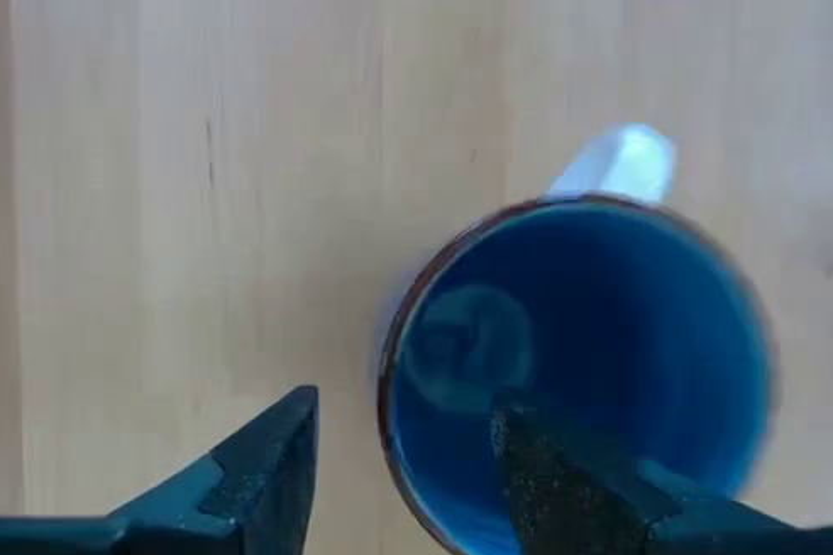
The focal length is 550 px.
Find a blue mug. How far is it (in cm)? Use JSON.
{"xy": [581, 303], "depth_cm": 17.7}
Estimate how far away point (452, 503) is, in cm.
13.9
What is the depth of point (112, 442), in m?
0.211
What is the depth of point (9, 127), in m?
0.204
